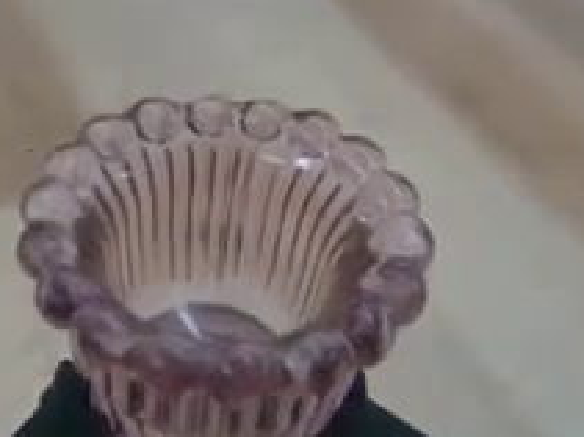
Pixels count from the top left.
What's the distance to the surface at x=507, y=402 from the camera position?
The camera is 17.8 cm from the surface at x=507, y=402.

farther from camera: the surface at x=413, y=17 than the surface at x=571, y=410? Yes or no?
yes

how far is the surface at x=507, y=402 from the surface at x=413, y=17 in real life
12.7 cm or so.

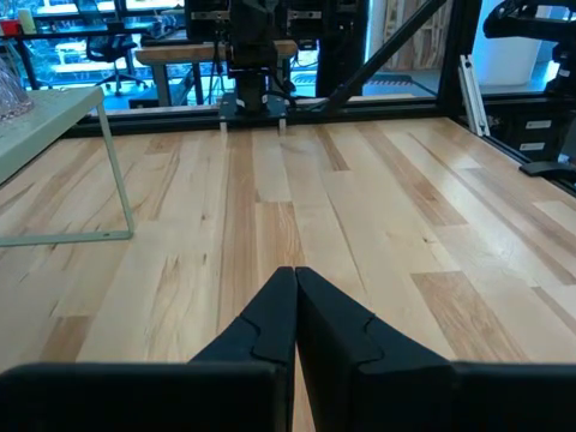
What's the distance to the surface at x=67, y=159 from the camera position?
The camera is 62.0 cm from the surface at x=67, y=159.

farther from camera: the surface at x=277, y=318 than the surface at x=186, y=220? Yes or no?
no

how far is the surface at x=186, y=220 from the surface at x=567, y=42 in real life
79.4 cm or so.

